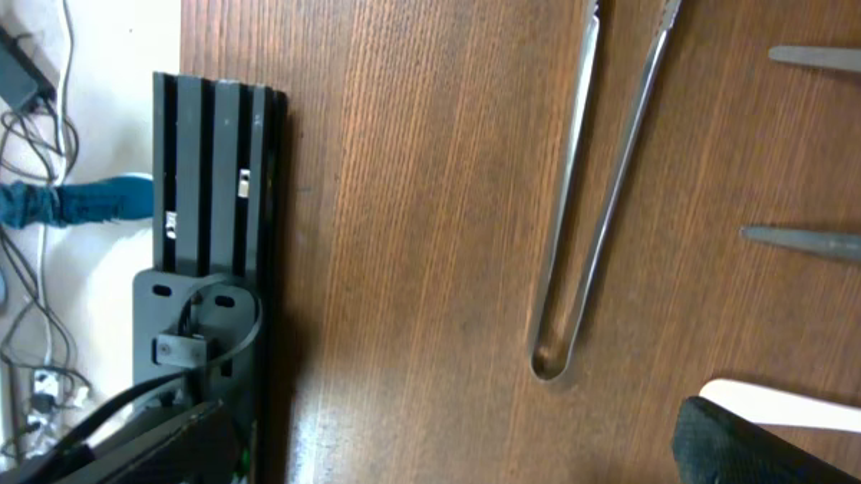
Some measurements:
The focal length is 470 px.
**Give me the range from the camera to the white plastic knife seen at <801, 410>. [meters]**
0.254 metres.

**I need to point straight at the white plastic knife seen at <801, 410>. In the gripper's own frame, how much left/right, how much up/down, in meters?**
Right: 0.190 metres, down: 0.114 metres.

